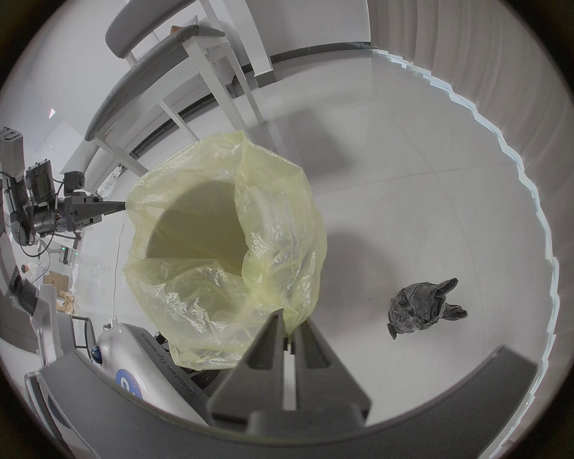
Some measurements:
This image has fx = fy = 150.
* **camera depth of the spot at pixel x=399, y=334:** 25.2 centimetres.
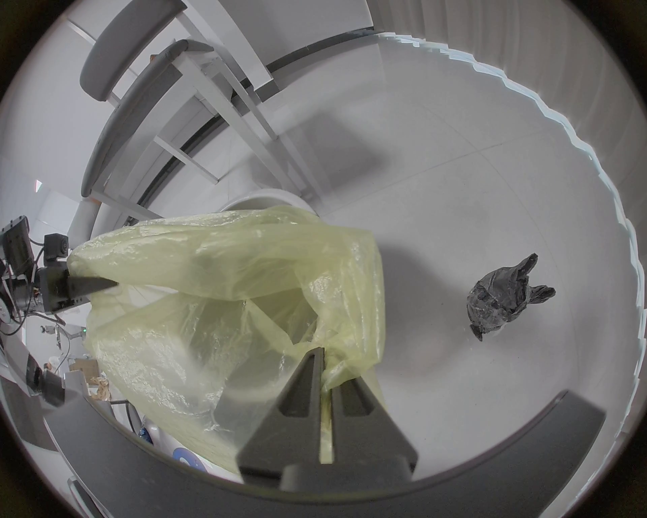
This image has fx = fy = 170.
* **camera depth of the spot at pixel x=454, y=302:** 28.5 centimetres.
